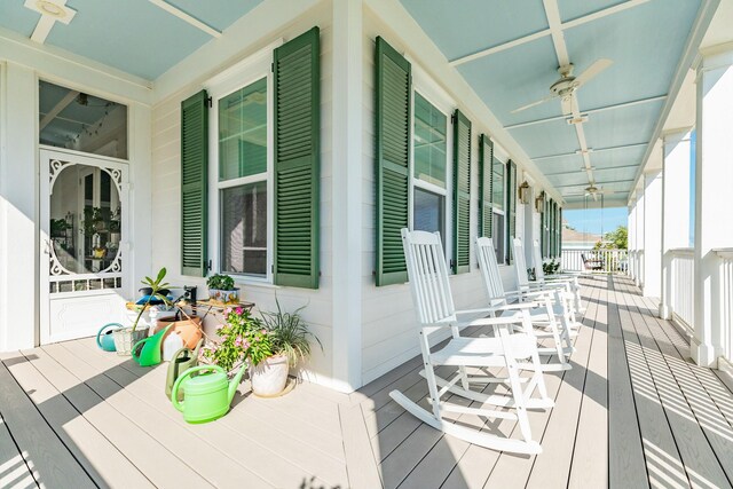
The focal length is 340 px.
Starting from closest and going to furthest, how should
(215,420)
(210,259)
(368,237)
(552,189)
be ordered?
(215,420), (368,237), (210,259), (552,189)

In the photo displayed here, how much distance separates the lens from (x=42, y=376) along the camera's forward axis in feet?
8.43

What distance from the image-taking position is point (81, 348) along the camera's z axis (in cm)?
322

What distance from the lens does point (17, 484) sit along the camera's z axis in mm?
1420

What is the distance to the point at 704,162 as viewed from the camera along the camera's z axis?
2820 millimetres

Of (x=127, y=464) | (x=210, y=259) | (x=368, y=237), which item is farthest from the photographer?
(x=210, y=259)

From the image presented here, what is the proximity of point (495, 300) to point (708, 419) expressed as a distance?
1390 millimetres

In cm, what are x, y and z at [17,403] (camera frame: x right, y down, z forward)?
(-216, 99, 213)

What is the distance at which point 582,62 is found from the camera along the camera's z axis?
11.4 ft

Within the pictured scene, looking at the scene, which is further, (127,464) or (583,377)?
(583,377)

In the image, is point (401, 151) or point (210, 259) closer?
point (401, 151)

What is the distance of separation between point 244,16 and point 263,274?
215 cm

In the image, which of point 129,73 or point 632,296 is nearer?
point 129,73

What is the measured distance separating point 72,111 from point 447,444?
4611mm

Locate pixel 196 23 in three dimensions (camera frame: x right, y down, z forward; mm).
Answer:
(-1444, -1877, 2916)

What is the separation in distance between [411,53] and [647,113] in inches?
153

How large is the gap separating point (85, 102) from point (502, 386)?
15.8 ft

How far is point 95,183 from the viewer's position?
12.2ft

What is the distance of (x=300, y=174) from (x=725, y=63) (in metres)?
3.49

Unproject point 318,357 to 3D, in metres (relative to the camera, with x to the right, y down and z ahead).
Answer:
(-0.34, 0.80, 2.43)

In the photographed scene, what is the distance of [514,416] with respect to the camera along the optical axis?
1763 millimetres

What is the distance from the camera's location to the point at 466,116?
4.20 meters

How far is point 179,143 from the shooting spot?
12.1ft
